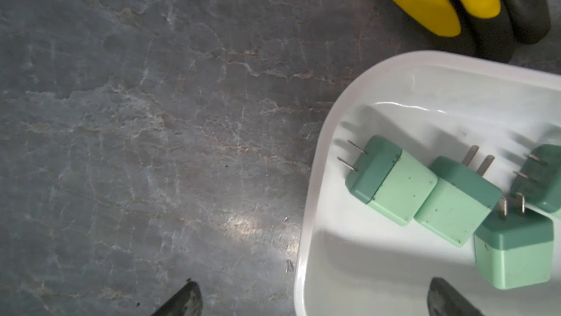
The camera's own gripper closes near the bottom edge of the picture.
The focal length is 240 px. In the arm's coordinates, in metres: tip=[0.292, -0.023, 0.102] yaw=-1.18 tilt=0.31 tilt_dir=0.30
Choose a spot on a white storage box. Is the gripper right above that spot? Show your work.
White storage box: pixel (317, 189)
Where the gripper would land: (308, 269)
Gap right in the picture ~ 0.004 m
Gap up in the picture ~ 0.039 m
Picture right, in the arm's axes = (cos(yaw), sin(yaw)) = (cos(-1.18), sin(-1.18)) = (0.381, -0.925)
Picture up, in the arm's axes = (-sin(yaw), cos(yaw)) = (0.925, 0.381)
Move = gap right * picture right + gap up * picture up = 0.004 * (0.381, -0.925) + 0.039 * (0.925, 0.381) = (0.038, 0.011) m
Goal = tip + move = (0.292, -0.023) + (0.038, 0.011) = (0.330, -0.012) m
Distance to move = sqrt(0.038**2 + 0.011**2) = 0.040 m
Lined up (within 0.02 m)? 0.040 >= 0.02, so no
